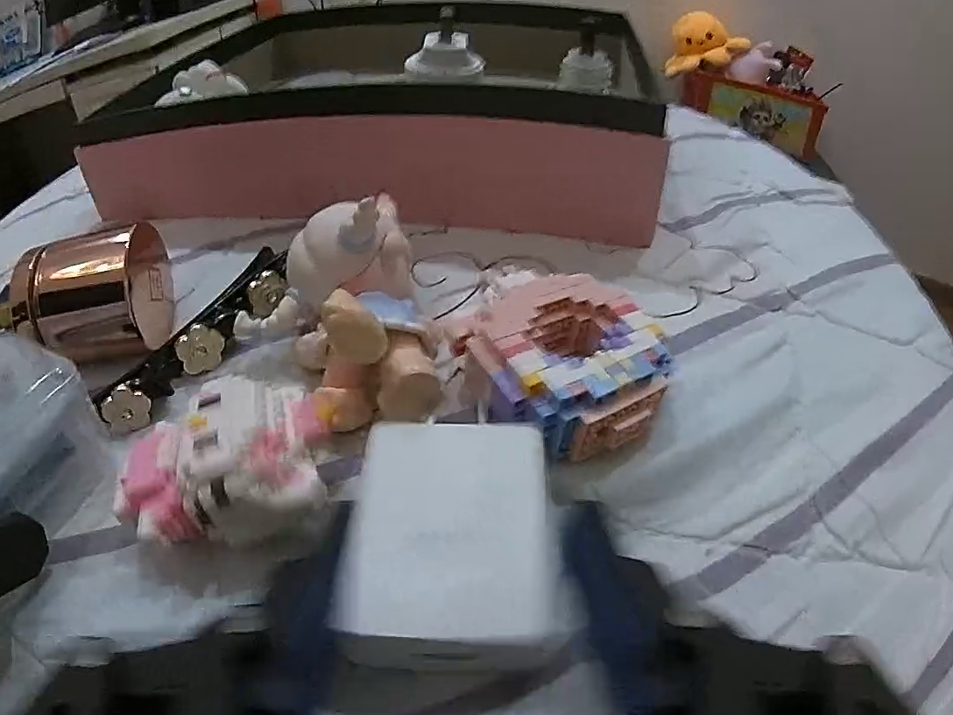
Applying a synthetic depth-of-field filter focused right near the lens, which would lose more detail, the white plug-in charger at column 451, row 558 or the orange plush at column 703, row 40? the orange plush
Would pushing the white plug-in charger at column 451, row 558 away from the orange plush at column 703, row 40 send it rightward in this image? no
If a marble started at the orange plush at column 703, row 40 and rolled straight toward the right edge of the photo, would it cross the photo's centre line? no
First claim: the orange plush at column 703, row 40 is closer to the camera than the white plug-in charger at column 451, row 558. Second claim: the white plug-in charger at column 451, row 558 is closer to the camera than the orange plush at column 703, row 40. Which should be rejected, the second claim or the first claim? the first claim
